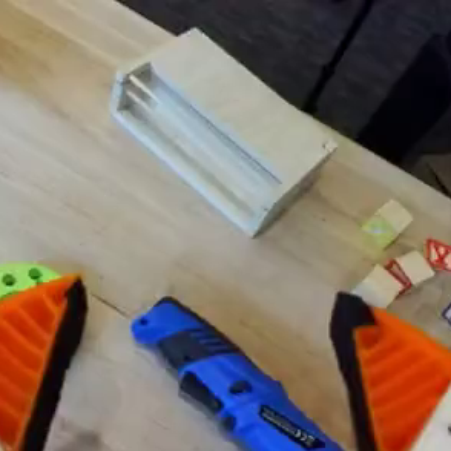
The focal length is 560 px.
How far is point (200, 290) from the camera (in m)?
0.470
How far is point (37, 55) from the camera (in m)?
0.549
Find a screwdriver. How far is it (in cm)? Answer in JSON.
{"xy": [244, 402], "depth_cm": 38.9}
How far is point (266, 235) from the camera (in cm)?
51.6
